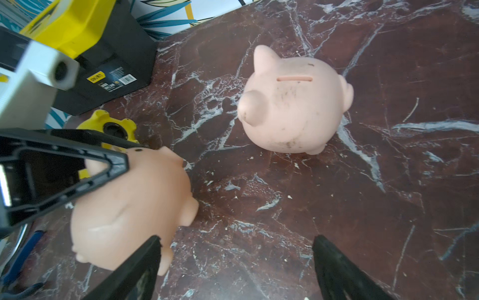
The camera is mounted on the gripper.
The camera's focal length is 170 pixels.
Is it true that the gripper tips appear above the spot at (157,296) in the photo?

yes

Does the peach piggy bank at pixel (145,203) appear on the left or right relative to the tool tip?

left

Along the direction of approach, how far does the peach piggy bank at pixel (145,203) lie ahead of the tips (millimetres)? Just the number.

48

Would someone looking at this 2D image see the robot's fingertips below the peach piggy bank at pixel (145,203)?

yes

